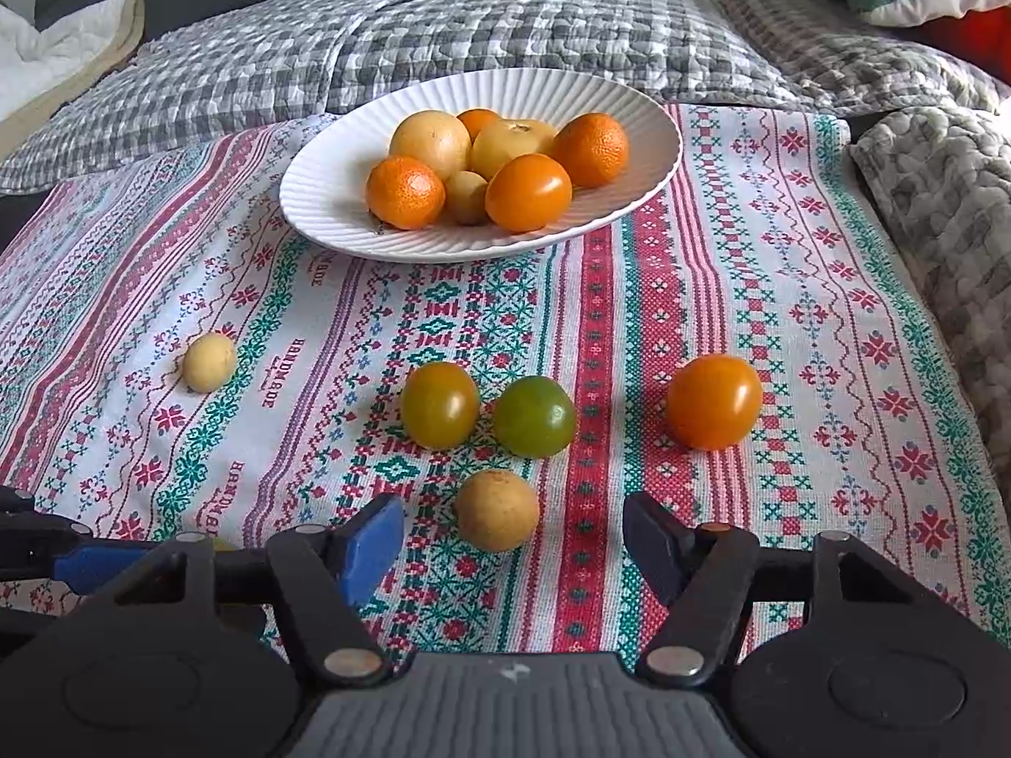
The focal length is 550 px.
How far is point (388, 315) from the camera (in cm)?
24.3
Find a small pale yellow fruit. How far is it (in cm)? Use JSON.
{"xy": [208, 362], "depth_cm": 21.9}
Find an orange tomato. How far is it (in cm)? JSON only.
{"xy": [714, 395], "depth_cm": 16.9}
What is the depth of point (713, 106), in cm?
31.6
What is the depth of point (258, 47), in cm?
41.1
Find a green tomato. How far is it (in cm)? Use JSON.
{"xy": [535, 422], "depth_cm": 17.8}
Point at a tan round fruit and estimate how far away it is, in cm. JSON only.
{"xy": [498, 511], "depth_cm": 15.6}
